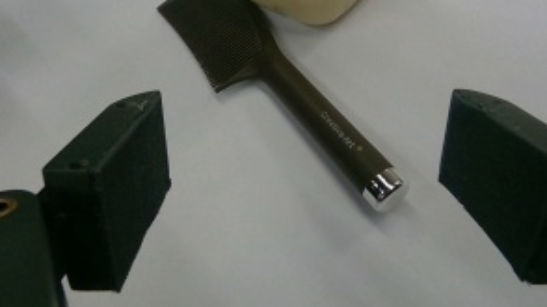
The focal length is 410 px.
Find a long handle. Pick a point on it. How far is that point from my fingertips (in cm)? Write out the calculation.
Where the fingertips would meet: pixel (308, 148), depth ≈ 11.2 cm
Long handle: pixel (365, 166), depth ≈ 17.8 cm
Forward = object depth - fingertip depth = 17.8 - 11.2 = 6.6 cm
Right of the fingertips ≈ 3.0 cm
Down from the fingertips ≈ 1.2 cm
Total distance = √(forward² + right² + down²) = √(6.6² + 3.0² + 1.2²) = 7.3 cm
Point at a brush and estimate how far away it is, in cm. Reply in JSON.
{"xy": [218, 21], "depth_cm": 26.6}
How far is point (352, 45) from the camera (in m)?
0.240
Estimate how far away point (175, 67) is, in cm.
26.1
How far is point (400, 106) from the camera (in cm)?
21.1
